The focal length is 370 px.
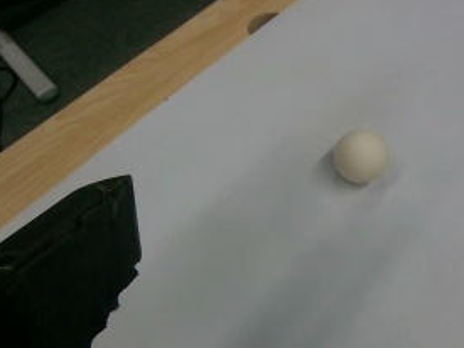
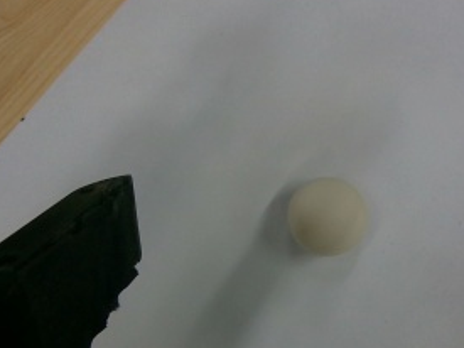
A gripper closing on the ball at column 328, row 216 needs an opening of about 39 millimetres.
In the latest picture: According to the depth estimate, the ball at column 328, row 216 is 171 millimetres from the camera.
